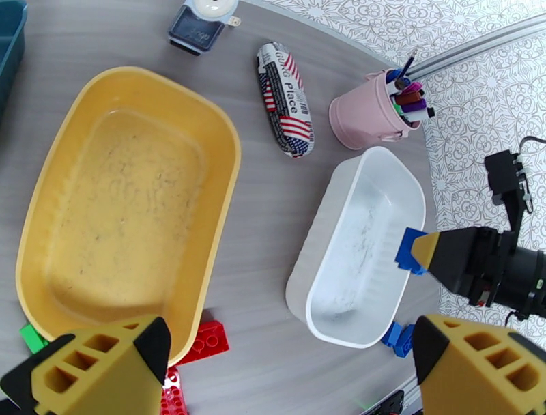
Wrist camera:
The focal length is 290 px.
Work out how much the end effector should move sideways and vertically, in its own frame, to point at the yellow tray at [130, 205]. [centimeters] 14.9 left, 3.5 down
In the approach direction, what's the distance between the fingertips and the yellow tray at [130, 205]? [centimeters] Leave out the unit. 16.3
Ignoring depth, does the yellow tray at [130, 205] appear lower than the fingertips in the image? no
